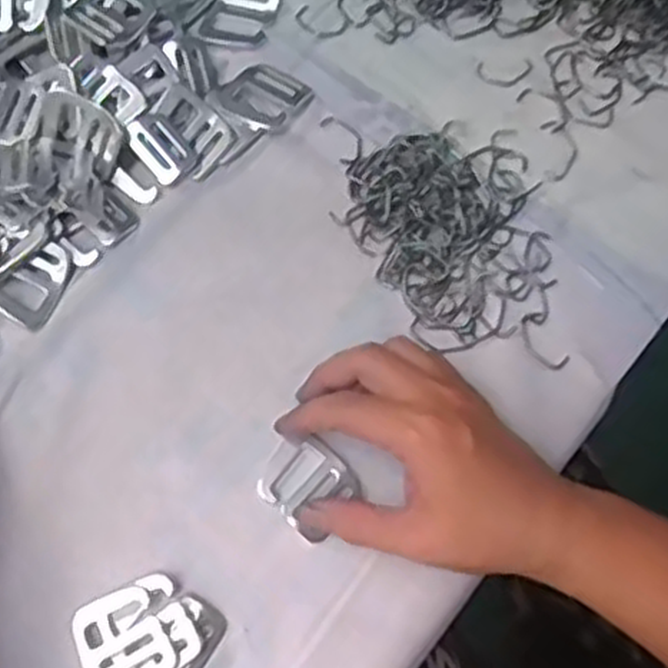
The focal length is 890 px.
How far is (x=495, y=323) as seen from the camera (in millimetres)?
461

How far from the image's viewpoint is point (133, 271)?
1.511ft

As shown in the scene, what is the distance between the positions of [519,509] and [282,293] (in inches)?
6.43

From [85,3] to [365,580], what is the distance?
0.341m

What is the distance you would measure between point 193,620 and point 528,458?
16.4 cm

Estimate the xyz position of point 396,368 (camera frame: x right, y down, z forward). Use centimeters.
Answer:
(2.8, 1.5, 40.5)

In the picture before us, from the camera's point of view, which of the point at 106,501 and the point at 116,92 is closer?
the point at 106,501

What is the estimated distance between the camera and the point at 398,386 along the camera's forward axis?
0.402 meters

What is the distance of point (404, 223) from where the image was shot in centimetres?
47.0

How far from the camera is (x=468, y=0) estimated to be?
20.86 inches

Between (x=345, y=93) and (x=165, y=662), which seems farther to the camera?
(x=345, y=93)

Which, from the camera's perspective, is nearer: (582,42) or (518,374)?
(518,374)

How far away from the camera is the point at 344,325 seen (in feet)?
1.505

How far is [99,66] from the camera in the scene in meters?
0.470

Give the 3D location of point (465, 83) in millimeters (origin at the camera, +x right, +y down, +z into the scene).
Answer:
(74, -143, 511)

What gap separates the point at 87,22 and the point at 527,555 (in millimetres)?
355

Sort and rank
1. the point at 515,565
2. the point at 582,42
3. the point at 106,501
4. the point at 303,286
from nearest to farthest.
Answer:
1. the point at 515,565
2. the point at 106,501
3. the point at 303,286
4. the point at 582,42

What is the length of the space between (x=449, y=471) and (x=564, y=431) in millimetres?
91

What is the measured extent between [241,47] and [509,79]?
156mm

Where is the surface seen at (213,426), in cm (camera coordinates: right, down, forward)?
(-6.0, 4.6, 43.6)

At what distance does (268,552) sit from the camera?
1.365 feet

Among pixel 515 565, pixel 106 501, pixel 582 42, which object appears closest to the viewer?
pixel 515 565

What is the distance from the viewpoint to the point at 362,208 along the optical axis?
1.566 feet
